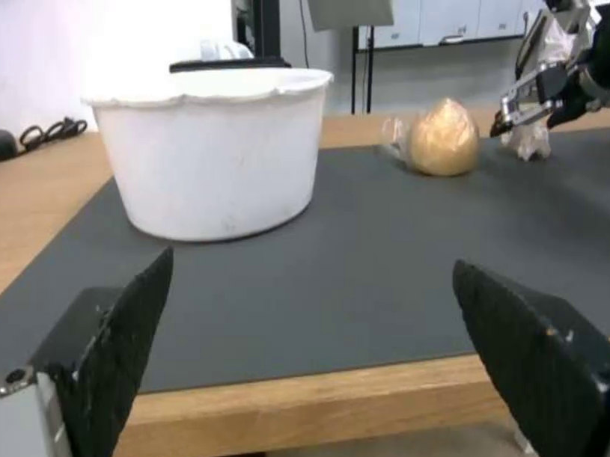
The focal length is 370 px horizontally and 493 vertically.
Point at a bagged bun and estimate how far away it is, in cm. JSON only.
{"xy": [444, 135], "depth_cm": 39.5}
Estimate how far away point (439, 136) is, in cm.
39.6
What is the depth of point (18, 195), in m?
0.431
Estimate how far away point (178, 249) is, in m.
0.297
